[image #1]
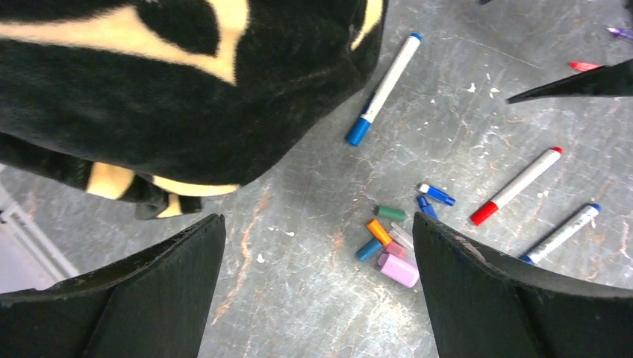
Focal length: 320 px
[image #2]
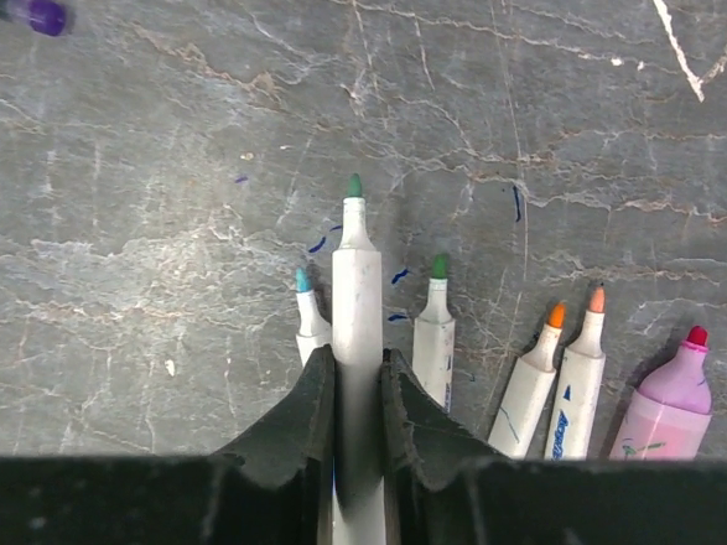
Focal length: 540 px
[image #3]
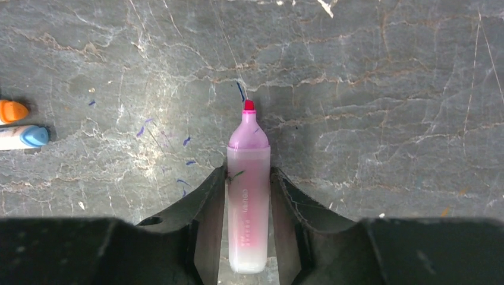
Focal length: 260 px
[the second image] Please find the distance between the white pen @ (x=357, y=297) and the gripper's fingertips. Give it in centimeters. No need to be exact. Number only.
2
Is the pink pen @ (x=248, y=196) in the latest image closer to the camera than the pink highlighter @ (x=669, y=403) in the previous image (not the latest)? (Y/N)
Y
